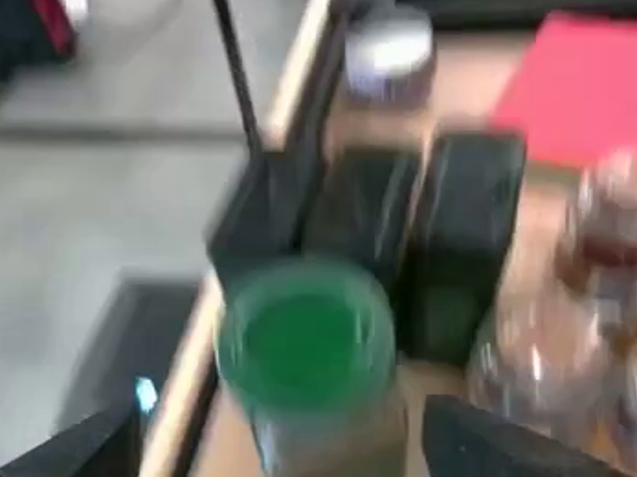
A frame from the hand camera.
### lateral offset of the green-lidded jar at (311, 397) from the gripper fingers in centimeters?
right by 0.7

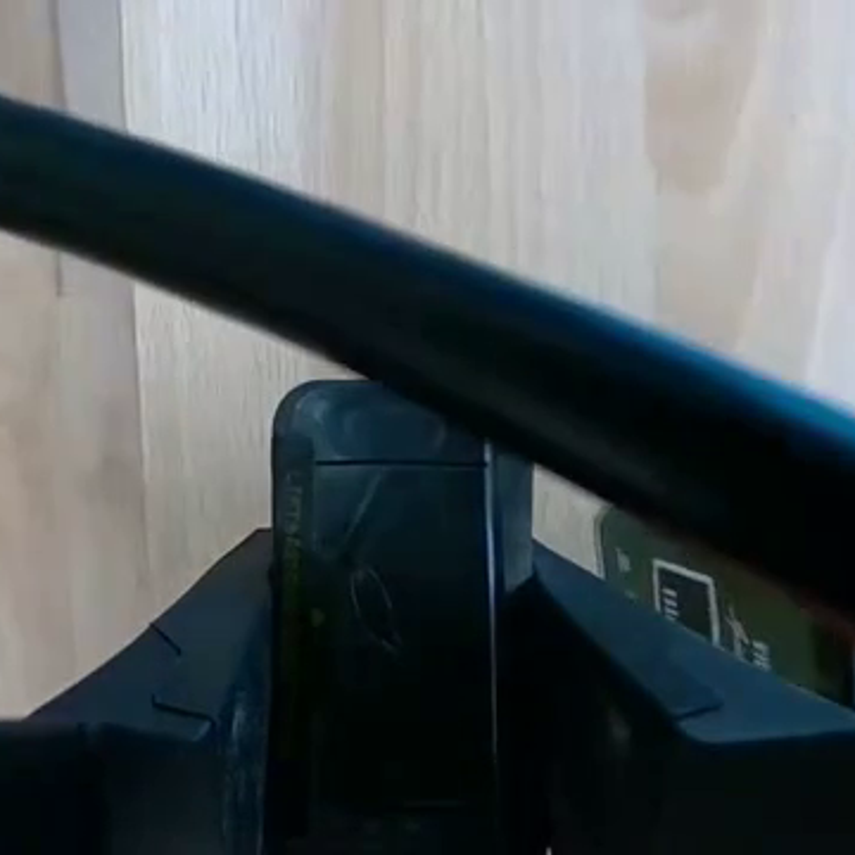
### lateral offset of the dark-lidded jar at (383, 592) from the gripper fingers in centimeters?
left by 0.4

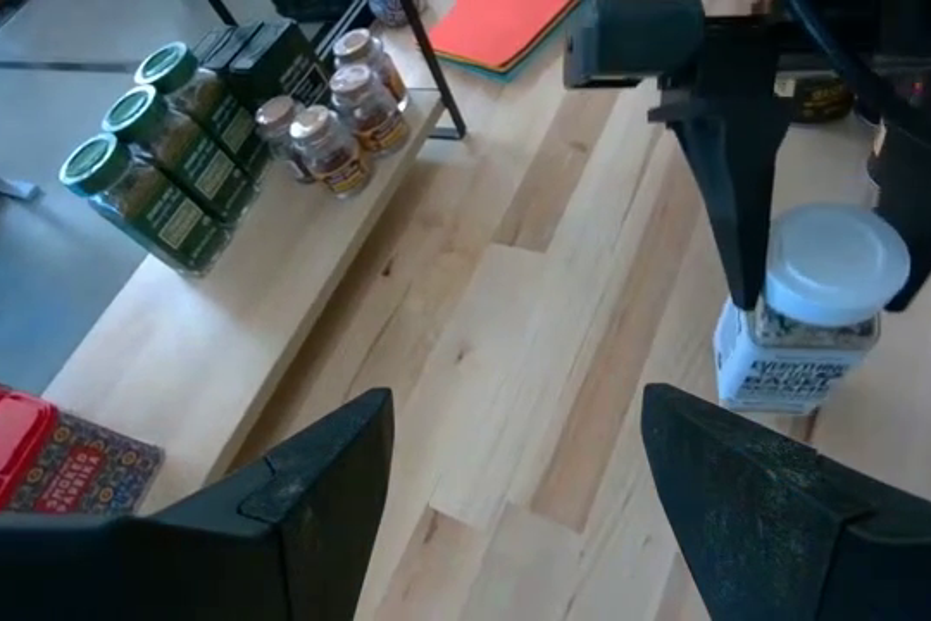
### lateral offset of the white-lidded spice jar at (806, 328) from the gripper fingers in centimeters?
right by 11.2

